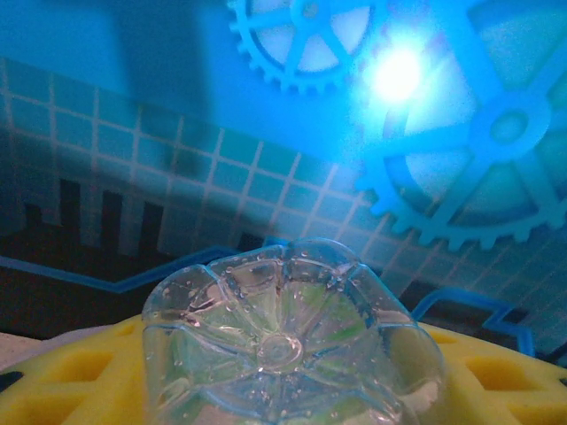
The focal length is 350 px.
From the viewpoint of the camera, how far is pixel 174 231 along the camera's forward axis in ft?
1.259

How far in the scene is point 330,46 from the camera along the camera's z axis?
27.5 cm

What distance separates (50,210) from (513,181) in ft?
1.585

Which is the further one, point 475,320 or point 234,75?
point 475,320

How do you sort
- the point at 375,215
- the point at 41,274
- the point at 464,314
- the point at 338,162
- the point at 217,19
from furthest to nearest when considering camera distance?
the point at 464,314, the point at 41,274, the point at 375,215, the point at 338,162, the point at 217,19

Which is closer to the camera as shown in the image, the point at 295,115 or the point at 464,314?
the point at 295,115

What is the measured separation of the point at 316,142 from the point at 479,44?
151 millimetres

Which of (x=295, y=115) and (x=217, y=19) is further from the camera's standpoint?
(x=295, y=115)

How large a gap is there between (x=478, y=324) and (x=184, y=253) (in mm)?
398

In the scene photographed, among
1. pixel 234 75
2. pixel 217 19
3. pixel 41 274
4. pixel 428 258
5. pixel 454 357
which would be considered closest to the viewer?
pixel 454 357

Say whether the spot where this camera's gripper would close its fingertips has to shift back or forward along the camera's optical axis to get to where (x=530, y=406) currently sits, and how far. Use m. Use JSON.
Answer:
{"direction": "back", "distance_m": 0.034}

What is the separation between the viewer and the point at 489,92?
0.957 feet

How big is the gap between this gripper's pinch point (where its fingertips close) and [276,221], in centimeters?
28.2

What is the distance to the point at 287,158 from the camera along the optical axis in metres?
0.331

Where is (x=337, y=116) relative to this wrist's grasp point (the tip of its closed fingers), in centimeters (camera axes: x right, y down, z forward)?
(4.7, -11.9, 21.4)

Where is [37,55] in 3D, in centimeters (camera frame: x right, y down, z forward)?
(-20.2, -12.9, 28.1)

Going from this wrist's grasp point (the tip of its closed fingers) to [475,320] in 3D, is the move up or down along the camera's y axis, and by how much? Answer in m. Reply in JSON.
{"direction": "down", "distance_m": 0.112}

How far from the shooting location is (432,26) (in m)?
0.265

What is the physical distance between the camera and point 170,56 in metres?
0.280

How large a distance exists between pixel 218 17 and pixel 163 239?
237 millimetres

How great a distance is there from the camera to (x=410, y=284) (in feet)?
1.389

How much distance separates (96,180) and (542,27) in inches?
16.29

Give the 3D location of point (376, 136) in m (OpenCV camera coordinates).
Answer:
(0.085, -0.069, 0.317)

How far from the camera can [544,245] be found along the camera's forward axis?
0.384 metres

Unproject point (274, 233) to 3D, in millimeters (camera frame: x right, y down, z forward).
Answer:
(-10, 24, 382)

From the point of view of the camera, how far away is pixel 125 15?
0.264 meters

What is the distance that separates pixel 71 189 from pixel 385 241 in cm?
34.0
